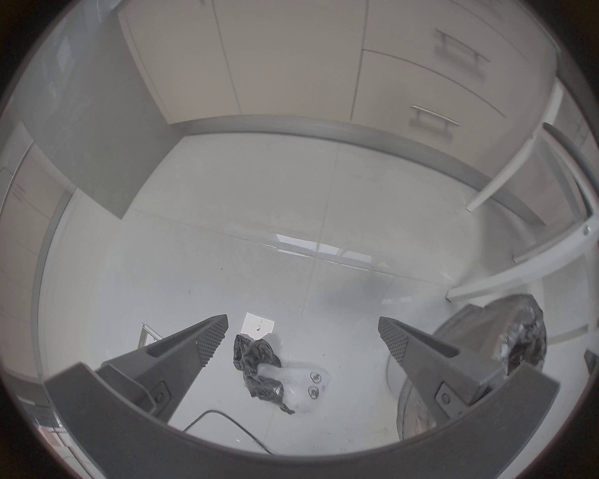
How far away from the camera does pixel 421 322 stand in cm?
30.0

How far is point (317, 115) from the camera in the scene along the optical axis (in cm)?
43.0

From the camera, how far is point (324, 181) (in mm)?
469

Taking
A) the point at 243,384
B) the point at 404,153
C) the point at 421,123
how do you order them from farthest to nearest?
the point at 404,153, the point at 421,123, the point at 243,384

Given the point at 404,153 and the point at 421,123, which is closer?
the point at 421,123

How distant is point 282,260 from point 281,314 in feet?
0.402

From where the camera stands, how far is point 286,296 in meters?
0.341

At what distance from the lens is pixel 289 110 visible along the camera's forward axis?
1.418ft

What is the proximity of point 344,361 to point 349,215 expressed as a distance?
1.148ft

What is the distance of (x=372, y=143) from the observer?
1.704 ft

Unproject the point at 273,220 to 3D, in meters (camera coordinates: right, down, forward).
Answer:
(-0.068, -0.049, 0.417)

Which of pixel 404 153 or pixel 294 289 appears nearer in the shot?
pixel 294 289

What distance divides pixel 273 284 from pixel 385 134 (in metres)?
0.599

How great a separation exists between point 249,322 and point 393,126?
26.23 inches

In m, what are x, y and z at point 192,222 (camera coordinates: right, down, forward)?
(-0.315, -0.050, 0.423)

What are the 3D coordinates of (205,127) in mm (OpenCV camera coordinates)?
(-437, -523, 590)

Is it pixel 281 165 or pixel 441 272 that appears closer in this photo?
pixel 441 272

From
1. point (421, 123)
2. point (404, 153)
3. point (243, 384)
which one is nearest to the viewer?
point (243, 384)

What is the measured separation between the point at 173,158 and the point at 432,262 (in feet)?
3.409

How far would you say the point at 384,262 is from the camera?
364 mm

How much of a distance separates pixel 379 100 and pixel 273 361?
683 millimetres

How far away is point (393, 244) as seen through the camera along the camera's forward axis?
38.2cm

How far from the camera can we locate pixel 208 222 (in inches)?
16.60
